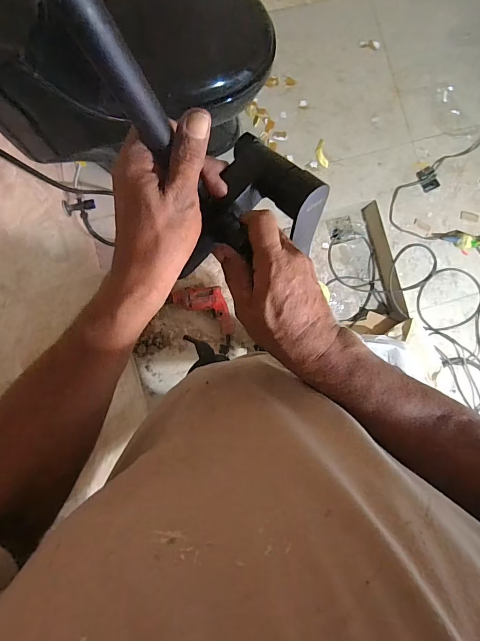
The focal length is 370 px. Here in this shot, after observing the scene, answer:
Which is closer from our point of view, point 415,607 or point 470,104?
point 415,607

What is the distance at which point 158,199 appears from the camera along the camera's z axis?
0.268 m

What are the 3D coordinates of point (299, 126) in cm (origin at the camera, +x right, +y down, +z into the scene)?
(21.9, -70.7, 131.4)

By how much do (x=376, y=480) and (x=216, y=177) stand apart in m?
0.267

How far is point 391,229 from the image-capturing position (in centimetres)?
129.7

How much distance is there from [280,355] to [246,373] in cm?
5.0

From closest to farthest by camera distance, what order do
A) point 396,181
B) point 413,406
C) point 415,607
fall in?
point 415,607 → point 413,406 → point 396,181

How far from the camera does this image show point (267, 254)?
11.90 inches

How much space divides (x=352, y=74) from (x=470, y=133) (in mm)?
482

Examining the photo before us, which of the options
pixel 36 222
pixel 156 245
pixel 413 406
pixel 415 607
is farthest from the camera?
pixel 36 222

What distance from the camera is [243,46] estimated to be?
91.6cm

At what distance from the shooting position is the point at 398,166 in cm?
131.4

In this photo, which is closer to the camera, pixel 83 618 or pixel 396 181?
pixel 83 618

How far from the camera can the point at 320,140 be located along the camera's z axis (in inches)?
51.54

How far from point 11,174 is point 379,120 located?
3.924ft

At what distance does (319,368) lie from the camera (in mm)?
317

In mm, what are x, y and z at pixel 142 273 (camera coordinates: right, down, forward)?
(-72, -36, 280)

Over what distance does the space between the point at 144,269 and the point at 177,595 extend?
0.655ft

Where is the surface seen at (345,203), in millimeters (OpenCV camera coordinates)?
(394, -439, 1352)

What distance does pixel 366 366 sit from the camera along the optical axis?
319 millimetres

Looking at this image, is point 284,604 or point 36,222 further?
point 36,222

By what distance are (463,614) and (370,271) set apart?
4.471 ft

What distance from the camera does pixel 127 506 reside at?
0.780ft
